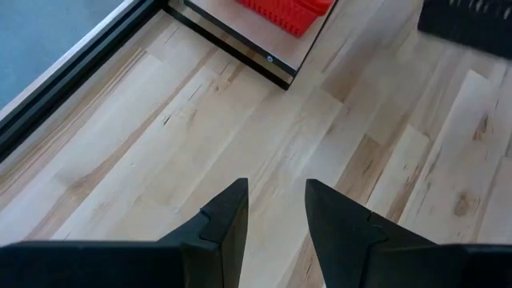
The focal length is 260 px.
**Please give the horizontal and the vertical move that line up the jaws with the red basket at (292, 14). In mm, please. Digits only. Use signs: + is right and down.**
(26, -94)

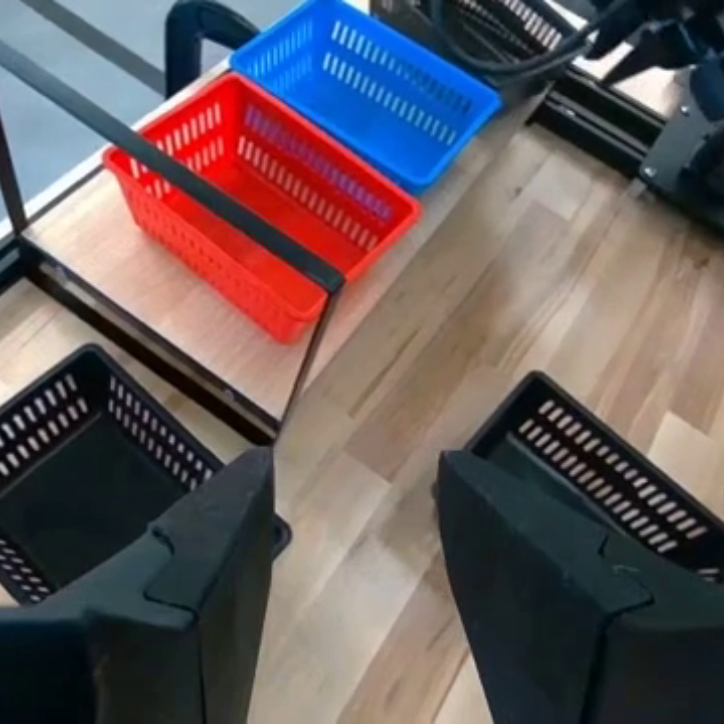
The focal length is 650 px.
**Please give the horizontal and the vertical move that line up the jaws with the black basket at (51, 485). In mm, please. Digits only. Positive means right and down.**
(-160, 137)

